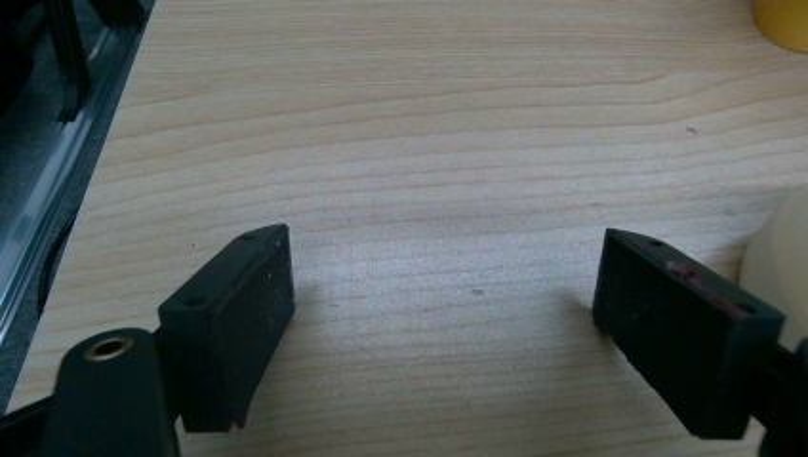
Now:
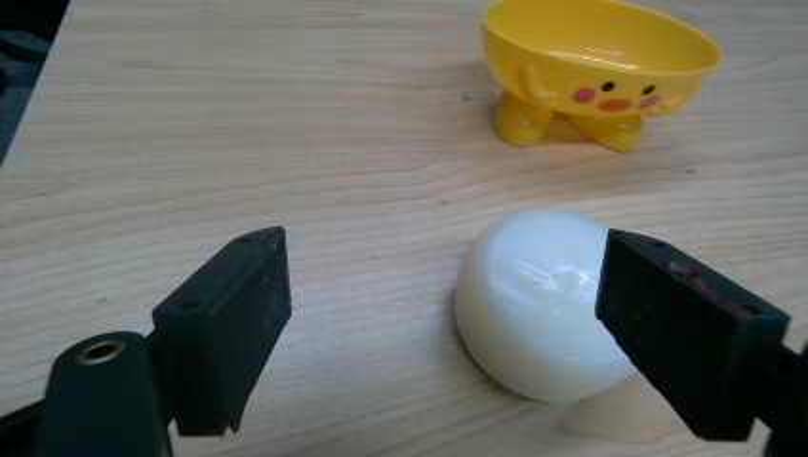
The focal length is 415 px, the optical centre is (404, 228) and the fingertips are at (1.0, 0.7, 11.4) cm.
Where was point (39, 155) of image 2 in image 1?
[170, 51]
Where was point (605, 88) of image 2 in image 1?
out of view
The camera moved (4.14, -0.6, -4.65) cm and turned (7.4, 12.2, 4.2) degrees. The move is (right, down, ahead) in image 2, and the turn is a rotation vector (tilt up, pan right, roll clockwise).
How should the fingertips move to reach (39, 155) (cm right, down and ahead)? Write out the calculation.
Match in image 1: (170, 51)
Lens distortion: small
With the camera's turn undone = (170, 51) rotated by (-7.4, -12.2, -4.2) degrees = (38, 111)
Parallax in y = 111 - 155 = -44 px
Pixels from centre = 111 - 228 = -117 px
Depth = (focal length · move down - pixels from centre · move ahead) / parallax = (415 · (-0.6) - (-117) · (-4.65)) / (-44) = (-249 - 544.05) / (-44) = -793.05 / (-44) = 18.0 cm
Right of the camera ≈ -16.0 cm
Down from the camera ≈ -3.2 cm
Offset = (right, down, depth) - fingertips = (-16.0, -3.2, 18.0) - (1.0, 0.7, 11.4) = (-17.0, -3.9, 6.6) cm
If I closed now, would that point be between the fingertips? no
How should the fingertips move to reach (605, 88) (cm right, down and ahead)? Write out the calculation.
Match in image 1: out of view, so can't triangulate
Depth ≈ 19.0 cm
Right of the camera = (x - centre x) · depth / focal length = (605 - 404) · 19.0 / 415 = 9.2 cm
Down from the camera = (y - centre y) · depth / focal length = (88 - 228) · 19.0 / 415 = -6.4 cm
Offset = (right, down, depth) - fingertips = (9.2, -6.4, 19.0) - (1.0, 0.7, 11.4) = (8.2, -7.1, 7.6) cm
If I closed now, would that point be between the fingertips? no
